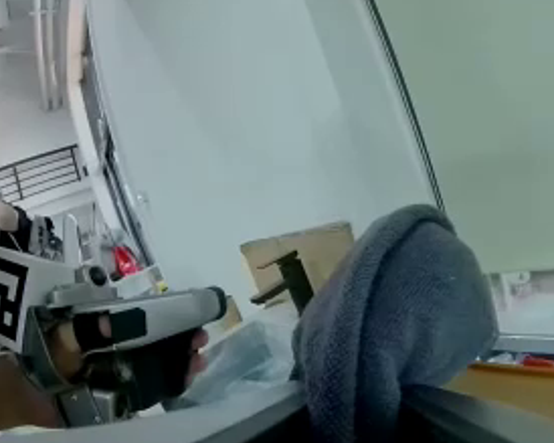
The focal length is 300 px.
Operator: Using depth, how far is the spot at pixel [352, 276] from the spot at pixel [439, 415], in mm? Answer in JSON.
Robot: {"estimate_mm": 48}
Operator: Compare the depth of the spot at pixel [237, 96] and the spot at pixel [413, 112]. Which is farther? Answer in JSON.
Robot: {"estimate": "spot at pixel [237, 96]"}
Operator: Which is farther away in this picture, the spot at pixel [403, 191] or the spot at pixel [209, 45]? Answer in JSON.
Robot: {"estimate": "spot at pixel [209, 45]"}
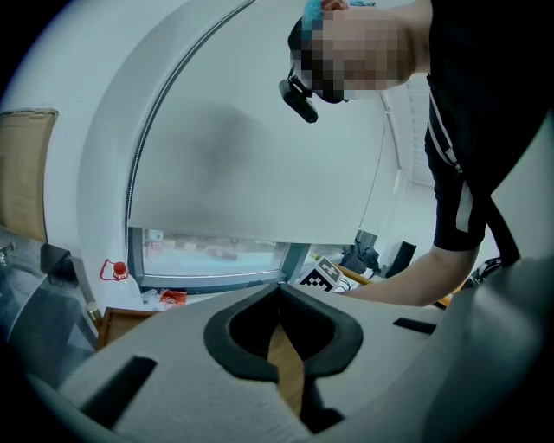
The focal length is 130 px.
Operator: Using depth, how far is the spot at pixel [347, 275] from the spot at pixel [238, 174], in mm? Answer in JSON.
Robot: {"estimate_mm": 537}
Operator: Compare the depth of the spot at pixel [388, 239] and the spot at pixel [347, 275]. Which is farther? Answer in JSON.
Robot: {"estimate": "spot at pixel [388, 239]"}
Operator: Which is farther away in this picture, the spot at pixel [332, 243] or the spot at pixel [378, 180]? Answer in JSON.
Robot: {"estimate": "spot at pixel [378, 180]"}
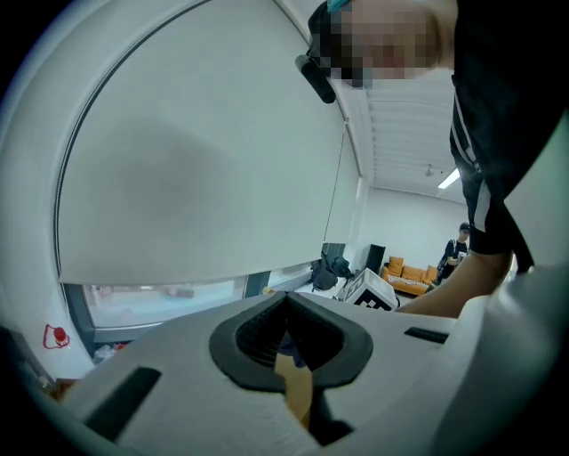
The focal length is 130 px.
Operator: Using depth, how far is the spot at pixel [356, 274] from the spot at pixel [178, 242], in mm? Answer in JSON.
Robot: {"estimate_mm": 3844}
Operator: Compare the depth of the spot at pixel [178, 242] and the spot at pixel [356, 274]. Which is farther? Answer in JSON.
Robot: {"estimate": "spot at pixel [356, 274]"}
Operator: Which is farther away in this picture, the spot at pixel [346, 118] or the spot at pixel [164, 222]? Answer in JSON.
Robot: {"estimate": "spot at pixel [346, 118]"}
